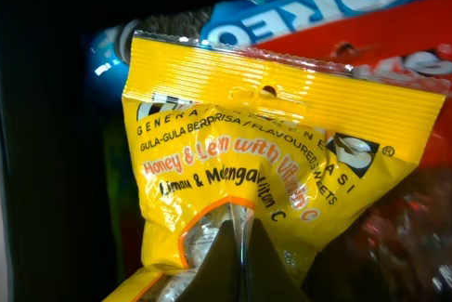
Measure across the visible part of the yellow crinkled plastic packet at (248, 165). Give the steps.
Physical span ≈ 8.5 cm
Endpoints: (129, 146), (390, 188)
Span in the image = √((390 − 129)² + (188 − 146)²) = 264 px
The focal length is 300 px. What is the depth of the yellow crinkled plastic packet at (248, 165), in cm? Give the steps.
Depth = focal length × physical span / span in the image = 300 × 8.5 / 264 = 9.7 cm
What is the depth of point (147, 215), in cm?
9.6
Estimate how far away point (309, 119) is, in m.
0.096
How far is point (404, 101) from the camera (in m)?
0.091
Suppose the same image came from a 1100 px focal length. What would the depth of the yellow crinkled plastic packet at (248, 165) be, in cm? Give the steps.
Depth = focal length × physical span / span in the image = 1100 × 8.5 / 264 = 35.4 cm
